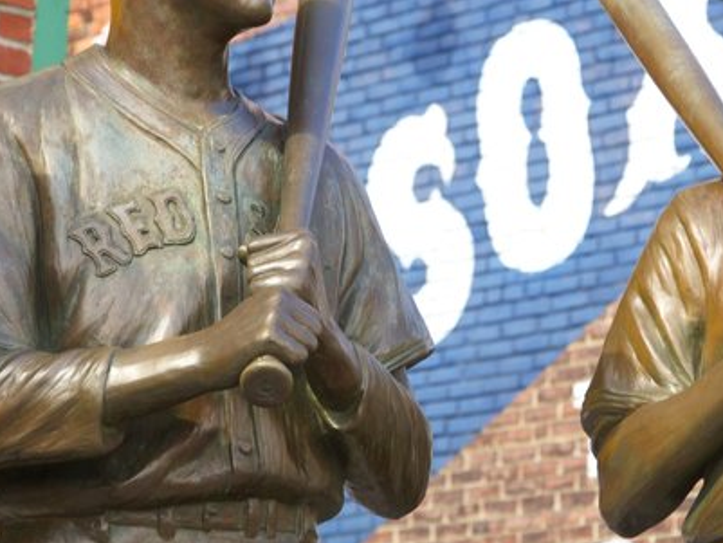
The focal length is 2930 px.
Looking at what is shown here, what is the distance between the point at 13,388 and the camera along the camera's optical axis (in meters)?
3.67

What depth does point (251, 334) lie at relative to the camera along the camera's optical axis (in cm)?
357

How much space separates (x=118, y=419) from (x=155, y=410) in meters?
0.05

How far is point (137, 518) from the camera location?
3757mm

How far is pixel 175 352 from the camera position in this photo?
362 centimetres

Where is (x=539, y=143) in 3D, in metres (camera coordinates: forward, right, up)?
(13.65, 0.83, 0.60)

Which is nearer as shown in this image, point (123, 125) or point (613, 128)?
point (123, 125)

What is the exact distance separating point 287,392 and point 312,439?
0.73 feet

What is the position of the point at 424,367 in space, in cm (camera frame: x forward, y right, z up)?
(1377, 30, -45)

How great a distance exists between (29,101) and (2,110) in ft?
0.13

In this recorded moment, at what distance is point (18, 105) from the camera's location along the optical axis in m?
3.93

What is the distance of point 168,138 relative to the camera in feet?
12.9

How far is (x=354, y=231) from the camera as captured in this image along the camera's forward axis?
159 inches

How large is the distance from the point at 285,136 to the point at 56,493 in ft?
1.94

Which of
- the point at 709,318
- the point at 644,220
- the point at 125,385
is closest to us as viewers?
the point at 125,385

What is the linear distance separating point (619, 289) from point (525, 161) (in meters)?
0.99

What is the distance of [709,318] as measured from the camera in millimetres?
4431

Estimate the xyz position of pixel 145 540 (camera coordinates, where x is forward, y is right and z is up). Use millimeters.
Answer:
(3743, -275, -342)

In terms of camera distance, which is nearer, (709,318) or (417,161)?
(709,318)

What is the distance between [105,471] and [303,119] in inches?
22.0

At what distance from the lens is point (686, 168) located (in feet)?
42.8

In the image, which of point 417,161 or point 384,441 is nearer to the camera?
point 384,441

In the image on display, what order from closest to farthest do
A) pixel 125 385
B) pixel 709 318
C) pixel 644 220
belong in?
1. pixel 125 385
2. pixel 709 318
3. pixel 644 220
